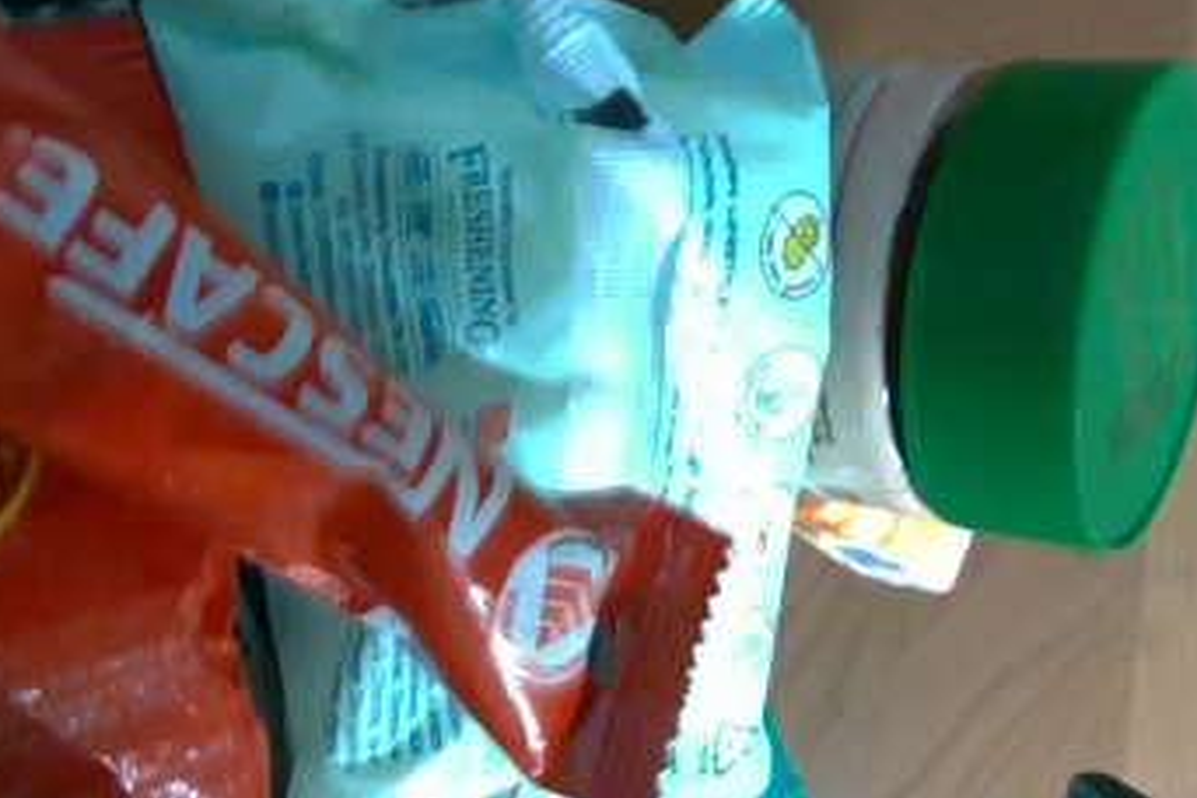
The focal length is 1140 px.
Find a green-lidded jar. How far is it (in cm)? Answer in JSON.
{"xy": [1030, 187], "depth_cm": 13.6}
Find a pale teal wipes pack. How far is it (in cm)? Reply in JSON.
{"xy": [526, 176], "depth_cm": 11.7}
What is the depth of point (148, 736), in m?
0.098
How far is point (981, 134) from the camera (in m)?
0.142
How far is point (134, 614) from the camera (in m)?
0.096
